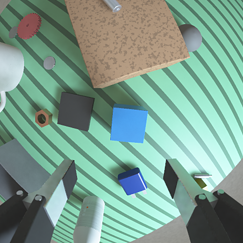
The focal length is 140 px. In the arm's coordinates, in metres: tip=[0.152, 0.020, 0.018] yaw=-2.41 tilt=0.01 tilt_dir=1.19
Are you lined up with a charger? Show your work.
Charger: pixel (133, 182)
Where the gripper would land: (120, 136)
Gap right in the image ≈ 0.020 m
Gap up in the image ≈ -0.076 m
Image right, in the arm's axes = (cos(yaw), sin(yaw)) = (cos(-2.41), sin(-2.41)) = (-0.744, -0.668)
Image up, in the arm's axes = (-sin(yaw), cos(yaw)) = (0.668, -0.744)
Move = gap right × image right + gap up × image up = 0.020 × (-0.744, -0.668) + (-0.076) × (0.668, -0.744) = (-0.066, 0.043) m
New position = tip + move = (0.152, 0.020) + (-0.066, 0.043) = (0.086, 0.063) m
Length of the move = √((-0.066)² + 0.043²) = 0.079 m
Lined up (within 0.02 m)? 0.079 ≥ 0.02, so no
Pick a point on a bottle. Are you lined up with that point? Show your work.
Bottle: pixel (89, 221)
Where the gripper would land: (120, 136)
Gap right in the image ≈ -0.050 m
Gap up in the image ≈ -0.128 m
Image right, in the arm's axes = (cos(yaw), sin(yaw)) = (cos(-2.41), sin(-2.41)) = (-0.744, -0.668)
Image up, in the arm's axes = (-sin(yaw), cos(yaw)) = (0.668, -0.744)
Move = gap right × image right + gap up × image up = -0.050 × (-0.744, -0.668) + (-0.128) × (0.668, -0.744) = (-0.048, 0.129) m
New position = tip + move = (0.152, 0.020) + (-0.048, 0.129) = (0.104, 0.149) m
Length of the move = √((-0.048)² + 0.129²) = 0.138 m
Lined up (within 0.02 m)? 0.138 ≥ 0.02, so no
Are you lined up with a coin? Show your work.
Coin: pixel (49, 63)
Where the gripper would land: (120, 136)
Gap right in the image ≈ -0.110 m
Gap up in the image ≈ 0.118 m
Image right, in the arm's axes = (cos(yaw), sin(yaw)) = (cos(-2.41), sin(-2.41)) = (-0.744, -0.668)
Image up, in the arm's axes = (-sin(yaw), cos(yaw)) = (0.668, -0.744)
Move = gap right × image right + gap up × image up = -0.110 × (-0.744, -0.668) + 0.118 × (0.668, -0.744) = (0.161, -0.014) m
New position = tip + move = (0.152, 0.020) + (0.161, -0.014) = (0.313, 0.006) m
Length of the move = √(0.161² + (-0.014)²) = 0.162 m
Lined up (within 0.02 m)? 0.162 ≥ 0.02, so no
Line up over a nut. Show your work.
Nut: pixel (40, 119)
Where the gripper would land: (120, 136)
Gap right in the image ≈ -0.131 m
Gap up in the image ≈ 0.028 m
Image right, in the arm's axes = (cos(yaw), sin(yaw)) = (cos(-2.41), sin(-2.41)) = (-0.744, -0.668)
Image up, in the arm's axes = (-sin(yaw), cos(yaw)) = (0.668, -0.744)
Move = gap right × image right + gap up × image up = -0.131 × (-0.744, -0.668) + 0.028 × (0.668, -0.744) = (0.116, 0.067) m
New position = tip + move = (0.152, 0.020) + (0.116, 0.067) = (0.268, 0.087) m
Length of the move = √(0.116² + 0.067²) = 0.134 m
Lined up before the move (within 0.02 m)? 0.134 ≥ 0.02, so no
